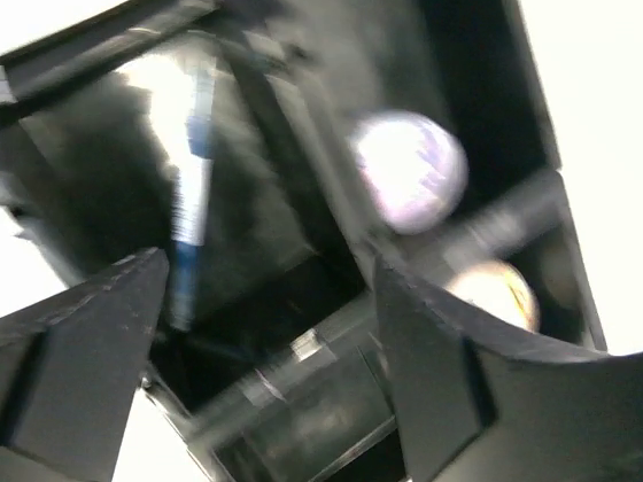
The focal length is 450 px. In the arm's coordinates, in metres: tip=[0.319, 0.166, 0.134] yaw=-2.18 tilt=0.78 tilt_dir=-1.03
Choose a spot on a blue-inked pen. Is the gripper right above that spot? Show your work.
Blue-inked pen: at (194, 168)
Spot straight below the gripper: (200, 207)
Gap right in the picture ~ -0.003 m
Gap up in the picture ~ 0.021 m
Picture right, in the arm's axes = (cos(yaw), sin(yaw)) = (cos(-2.18), sin(-2.18)) = (-0.572, -0.820)
Picture up, in the arm's axes = (-sin(yaw), cos(yaw)) = (0.820, -0.572)
Move = gap right * picture right + gap up * picture up = -0.003 * (-0.572, -0.820) + 0.021 * (0.820, -0.572) = (0.019, -0.010) m
New position = tip + move = (0.319, 0.166) + (0.019, -0.010) = (0.338, 0.156) m
Distance to move = sqrt(0.019**2 + (-0.010)**2) = 0.021 m
Lined up (within 0.02 m)? 0.021 >= 0.02, so no
